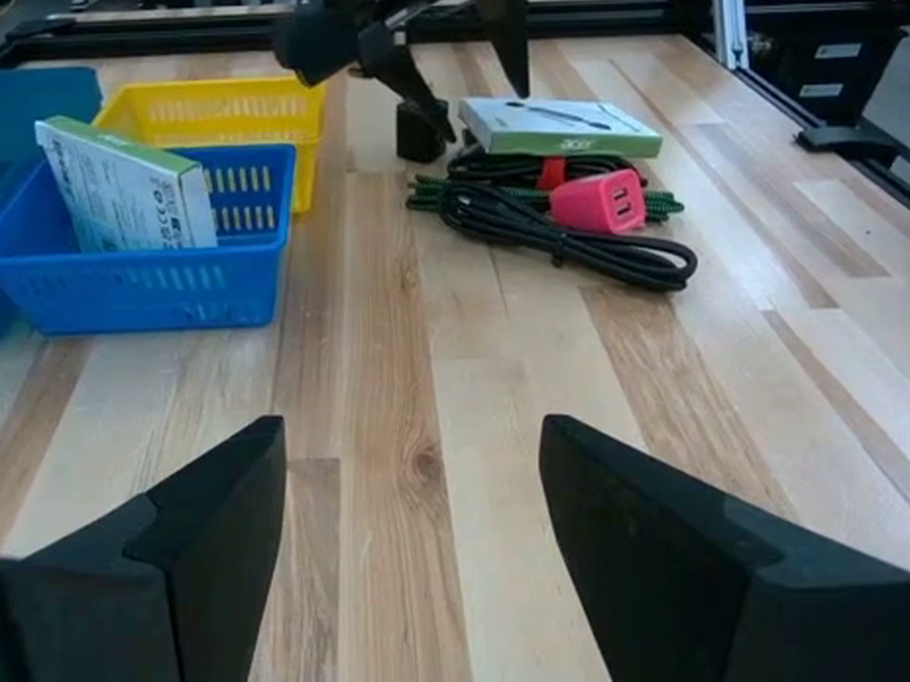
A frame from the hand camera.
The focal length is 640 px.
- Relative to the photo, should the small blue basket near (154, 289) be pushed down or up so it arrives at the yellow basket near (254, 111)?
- Up
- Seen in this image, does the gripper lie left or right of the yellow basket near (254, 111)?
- Right
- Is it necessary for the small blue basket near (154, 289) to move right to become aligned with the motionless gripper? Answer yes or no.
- Yes
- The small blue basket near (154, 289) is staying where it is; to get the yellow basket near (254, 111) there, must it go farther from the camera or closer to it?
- Closer
